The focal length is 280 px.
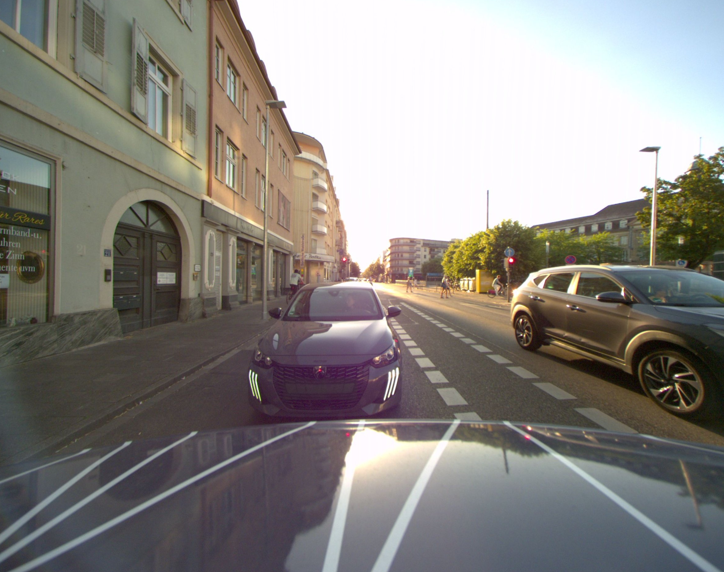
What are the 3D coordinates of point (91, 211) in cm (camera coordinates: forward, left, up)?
(539, 521, 145)

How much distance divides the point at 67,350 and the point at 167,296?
3.14 meters

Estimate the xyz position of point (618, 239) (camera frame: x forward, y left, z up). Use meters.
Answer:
(72.52, -66.86, 12.16)

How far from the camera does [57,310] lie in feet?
15.9

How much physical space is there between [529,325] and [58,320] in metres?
8.49

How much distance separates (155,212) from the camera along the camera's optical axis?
7.44 meters

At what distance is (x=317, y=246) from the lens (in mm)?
40089

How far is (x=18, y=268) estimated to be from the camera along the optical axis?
14.3 ft

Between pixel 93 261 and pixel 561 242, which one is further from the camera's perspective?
pixel 561 242

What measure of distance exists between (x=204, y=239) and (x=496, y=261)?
81.8ft

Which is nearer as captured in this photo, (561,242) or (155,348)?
(155,348)

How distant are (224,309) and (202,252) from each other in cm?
267

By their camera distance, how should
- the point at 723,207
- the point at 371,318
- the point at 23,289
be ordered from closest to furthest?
the point at 371,318, the point at 23,289, the point at 723,207

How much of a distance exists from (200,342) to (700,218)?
21.2 meters

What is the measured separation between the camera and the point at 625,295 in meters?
3.67

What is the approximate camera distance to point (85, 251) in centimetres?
530

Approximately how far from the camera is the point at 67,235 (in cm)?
497

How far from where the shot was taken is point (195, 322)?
28.7 ft

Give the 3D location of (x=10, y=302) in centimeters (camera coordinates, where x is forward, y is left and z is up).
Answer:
(467, 582, -27)

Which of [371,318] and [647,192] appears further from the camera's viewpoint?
[647,192]

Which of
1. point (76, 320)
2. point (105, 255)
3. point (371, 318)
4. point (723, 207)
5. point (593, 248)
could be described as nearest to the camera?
point (371, 318)

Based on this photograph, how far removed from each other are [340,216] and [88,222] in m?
65.4

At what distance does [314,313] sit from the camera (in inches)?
191
